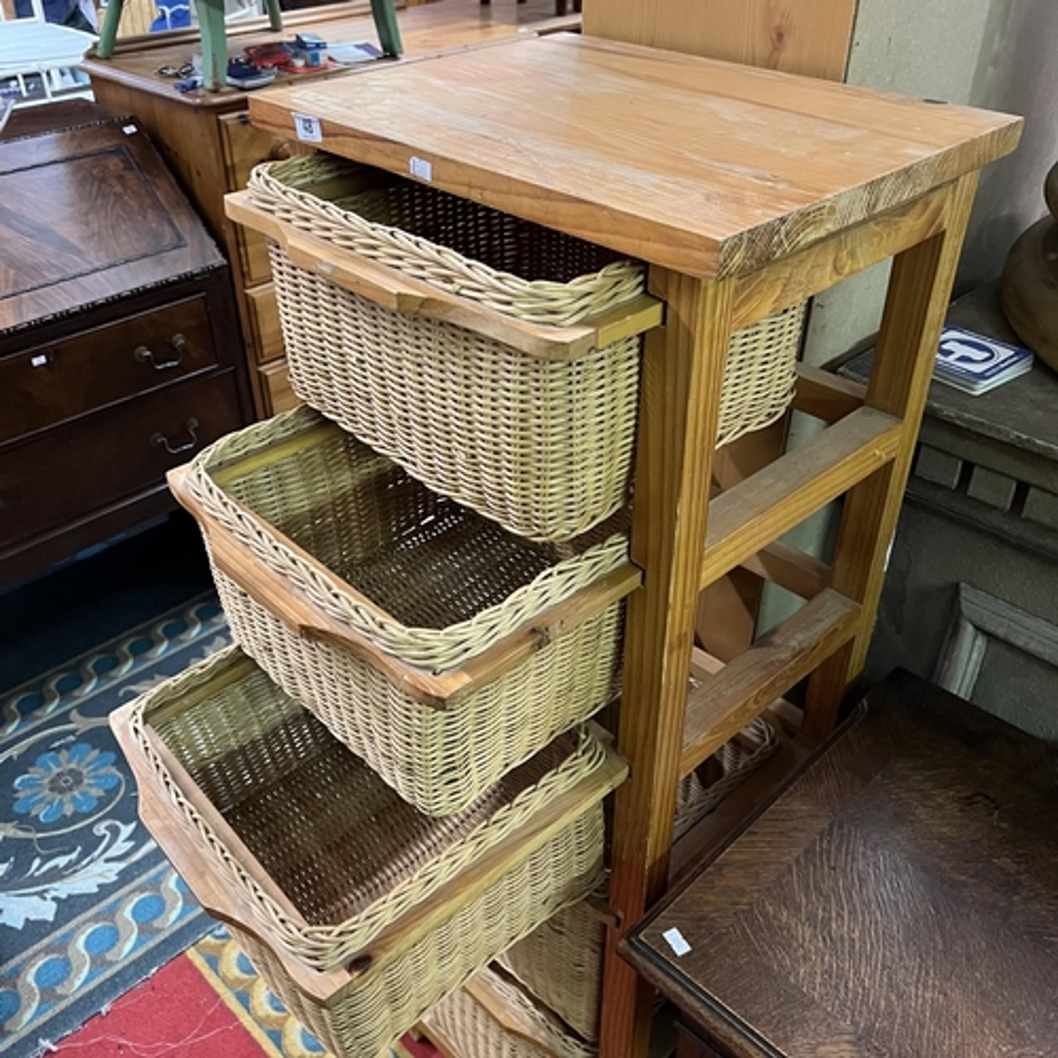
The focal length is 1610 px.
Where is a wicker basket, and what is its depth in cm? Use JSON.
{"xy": [458, 354], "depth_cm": 110.1}
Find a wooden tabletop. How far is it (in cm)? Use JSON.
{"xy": [650, 142], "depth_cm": 112.4}
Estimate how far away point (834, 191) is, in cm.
104.0
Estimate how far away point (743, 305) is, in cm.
107.0
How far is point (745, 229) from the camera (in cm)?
99.3
